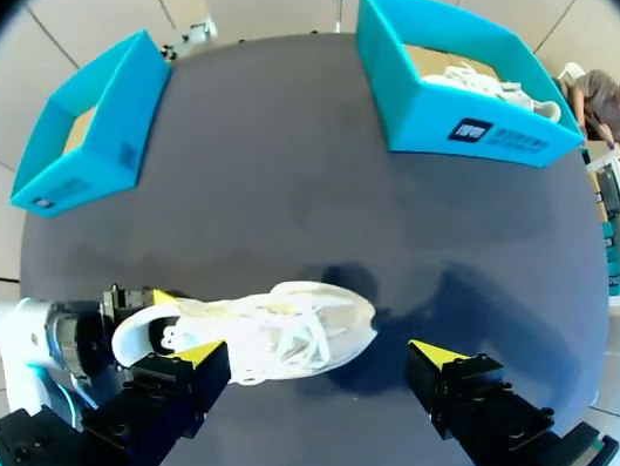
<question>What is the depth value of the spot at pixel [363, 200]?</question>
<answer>32 cm</answer>
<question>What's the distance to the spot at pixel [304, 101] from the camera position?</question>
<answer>36 cm</answer>
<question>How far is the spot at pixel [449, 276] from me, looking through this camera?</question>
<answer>29 cm</answer>
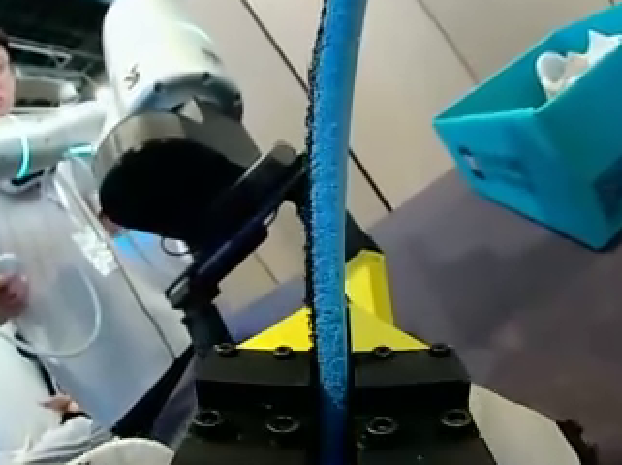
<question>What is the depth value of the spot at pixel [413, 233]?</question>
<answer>67 cm</answer>
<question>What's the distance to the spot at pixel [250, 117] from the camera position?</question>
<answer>169 cm</answer>
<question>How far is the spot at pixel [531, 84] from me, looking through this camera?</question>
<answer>59 cm</answer>
